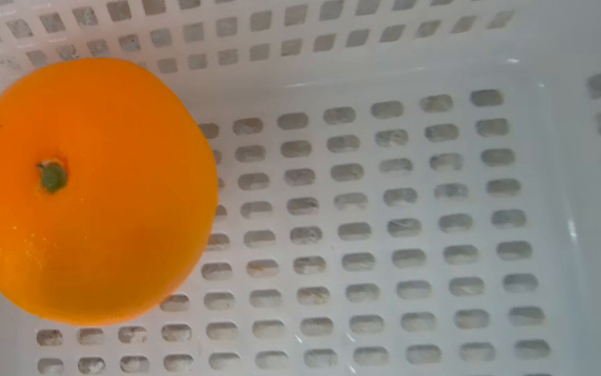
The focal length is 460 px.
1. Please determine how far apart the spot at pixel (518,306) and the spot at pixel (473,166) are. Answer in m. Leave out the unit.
0.044
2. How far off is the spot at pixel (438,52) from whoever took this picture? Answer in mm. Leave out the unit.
180
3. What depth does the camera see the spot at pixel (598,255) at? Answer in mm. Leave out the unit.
181
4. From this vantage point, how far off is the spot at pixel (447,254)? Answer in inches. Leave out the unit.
7.3
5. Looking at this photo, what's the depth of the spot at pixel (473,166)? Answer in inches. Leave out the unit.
7.4
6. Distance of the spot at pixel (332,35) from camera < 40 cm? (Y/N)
Y.
